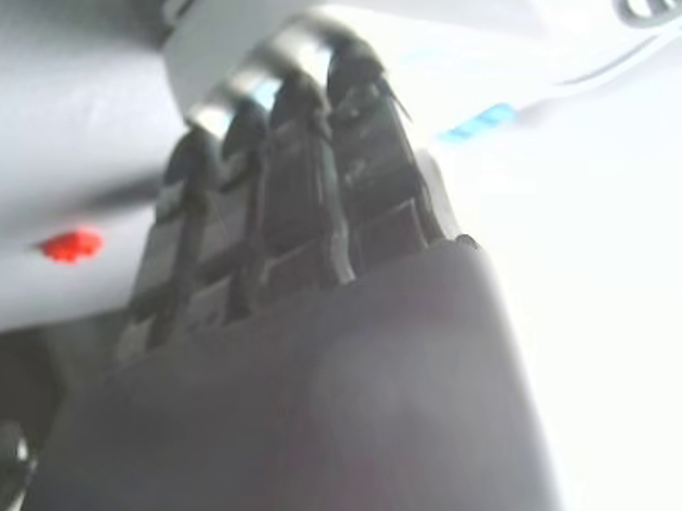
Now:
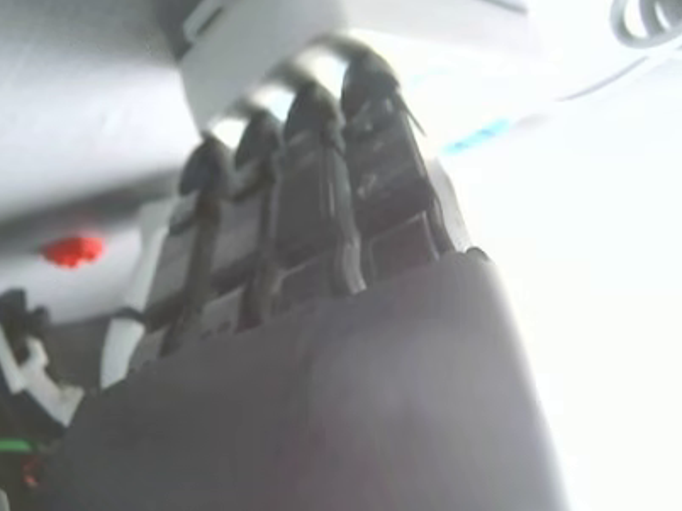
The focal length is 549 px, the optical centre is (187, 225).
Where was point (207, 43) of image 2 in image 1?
[188, 26]
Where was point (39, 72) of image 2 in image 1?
[17, 58]
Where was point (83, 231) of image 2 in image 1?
[81, 225]
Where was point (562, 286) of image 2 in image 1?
[572, 277]
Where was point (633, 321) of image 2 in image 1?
[646, 312]
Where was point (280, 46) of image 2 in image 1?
[259, 28]
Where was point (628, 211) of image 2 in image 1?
[639, 199]
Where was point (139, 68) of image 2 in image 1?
[121, 53]
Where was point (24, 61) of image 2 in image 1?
[0, 47]
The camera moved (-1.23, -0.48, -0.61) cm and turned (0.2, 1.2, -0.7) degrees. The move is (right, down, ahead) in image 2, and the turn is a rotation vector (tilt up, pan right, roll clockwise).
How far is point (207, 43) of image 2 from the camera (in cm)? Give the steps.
Same point in image 1: (188, 26)
Lens distortion: small
Without the rotation = (188, 26) rotated by (-0.2, -1.2, 0.7) degrees = (179, 28)
Parallax in x = 179 - 207 = -28 px
Pixels from centre = 179 - 187 = -8 px
Depth = (focal length * move right - pixels from centre * move ahead) / parallax = (549 * (-1.23) - (-8) * (-0.61)) / (-28) = (-675.27 - 4.88) / (-28) = -680.15 / (-28) = 24.3 cm
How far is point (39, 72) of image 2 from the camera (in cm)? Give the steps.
Same point in image 1: (17, 58)
Lens distortion: small
Without the rotation = (17, 58) rotated by (-0.2, -1.2, 0.7) degrees = (7, 57)
Parallax in x = 7 - 39 = -32 px
Pixels from centre = 7 - 187 = -180 px
Depth = (focal length * move right - pixels from centre * move ahead) / parallax = (549 * (-1.23) - (-180) * (-0.61)) / (-32) = (-675.27 - 109.8) / (-32) = -785.07 / (-32) = 24.5 cm
